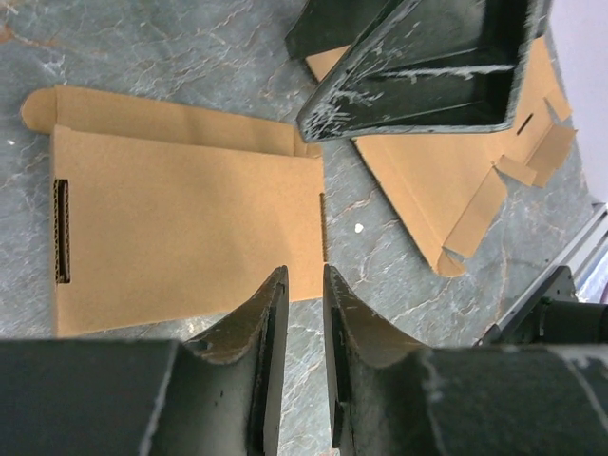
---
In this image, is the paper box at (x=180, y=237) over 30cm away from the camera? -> Nope.
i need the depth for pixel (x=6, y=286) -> Approx. 15.0cm.
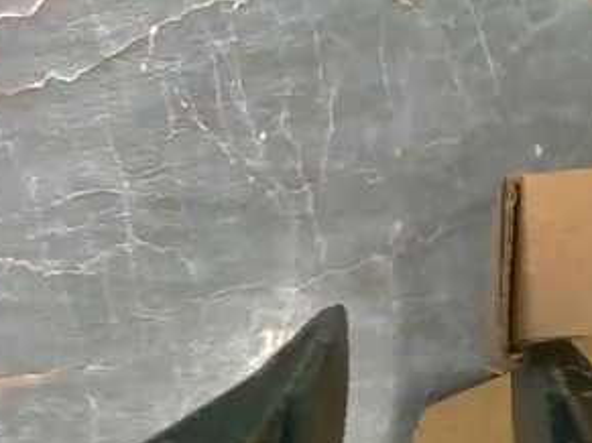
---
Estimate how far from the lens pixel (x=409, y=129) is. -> Approx. 19.8cm.
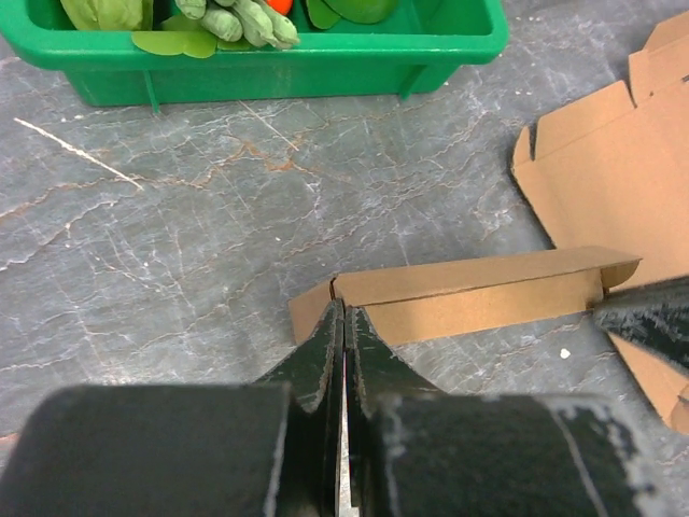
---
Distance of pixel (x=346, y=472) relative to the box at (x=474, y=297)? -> Approx. 9.4cm.
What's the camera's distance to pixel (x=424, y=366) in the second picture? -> Approx. 18.8cm.
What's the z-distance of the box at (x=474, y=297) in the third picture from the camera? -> Approx. 16.1cm.
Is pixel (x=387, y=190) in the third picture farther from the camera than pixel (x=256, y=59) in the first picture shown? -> Yep.
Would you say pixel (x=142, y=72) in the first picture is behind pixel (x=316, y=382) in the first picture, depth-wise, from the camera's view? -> Nope.
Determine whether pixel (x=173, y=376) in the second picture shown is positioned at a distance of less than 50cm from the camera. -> Yep.
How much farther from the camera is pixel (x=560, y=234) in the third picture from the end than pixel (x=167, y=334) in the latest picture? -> 26.7cm.
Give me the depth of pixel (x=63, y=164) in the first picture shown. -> Approx. 14.2cm.
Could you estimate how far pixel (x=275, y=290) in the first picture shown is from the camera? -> Approx. 11.8cm.
